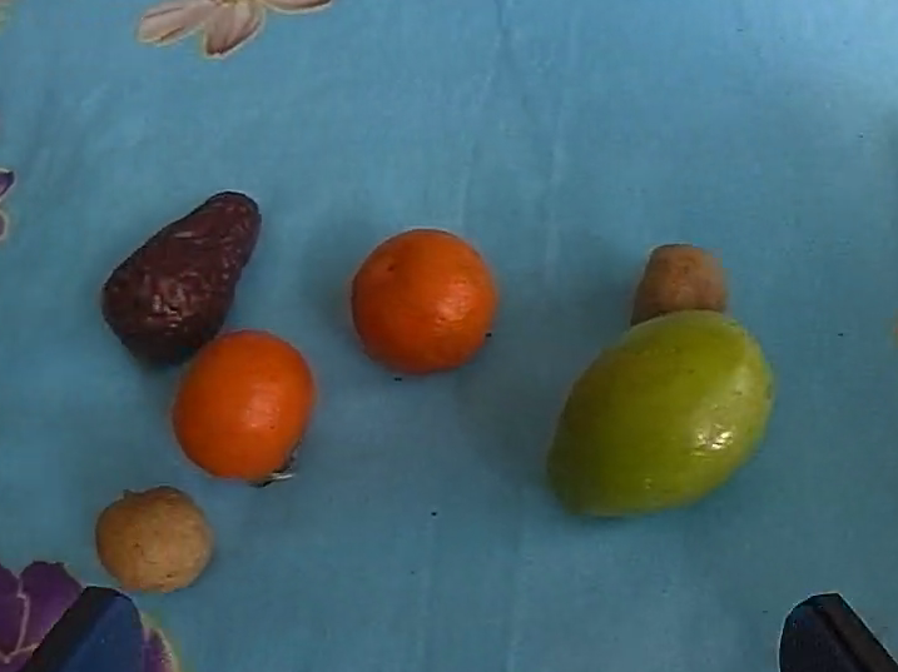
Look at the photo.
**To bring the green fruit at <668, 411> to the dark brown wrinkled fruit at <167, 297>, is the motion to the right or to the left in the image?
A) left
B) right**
A)

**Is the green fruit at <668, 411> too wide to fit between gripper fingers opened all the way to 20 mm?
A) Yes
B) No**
A)

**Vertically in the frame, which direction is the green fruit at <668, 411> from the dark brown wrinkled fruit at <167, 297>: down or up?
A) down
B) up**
A)

